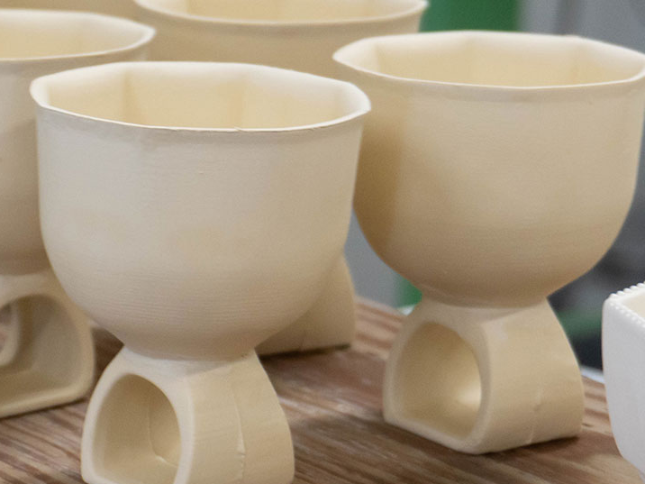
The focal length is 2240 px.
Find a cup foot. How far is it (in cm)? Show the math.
Location: (186, 436)
Edge pixels: (85, 424), (292, 447)
Size in the image = √((292 − 85)² + (447 − 424)²) = 208 px
Physical size ≈ 5.7 cm
Depth = focal length × physical size / size in the image = 2240 × 5.7 / 208 = 61.4 cm
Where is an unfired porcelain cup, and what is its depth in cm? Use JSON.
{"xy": [194, 259], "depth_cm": 57.1}
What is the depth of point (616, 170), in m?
0.615
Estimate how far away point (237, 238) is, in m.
0.570
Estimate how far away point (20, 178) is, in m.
0.640
